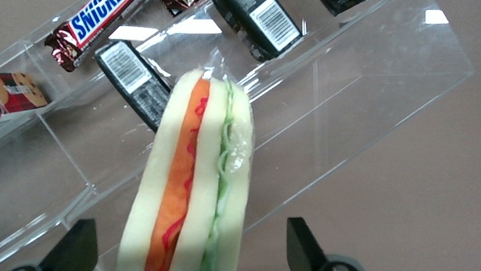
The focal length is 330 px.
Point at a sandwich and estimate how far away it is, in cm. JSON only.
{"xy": [179, 252], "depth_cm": 13.6}
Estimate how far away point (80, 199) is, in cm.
36.1
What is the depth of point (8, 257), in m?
0.219
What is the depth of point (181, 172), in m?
0.157
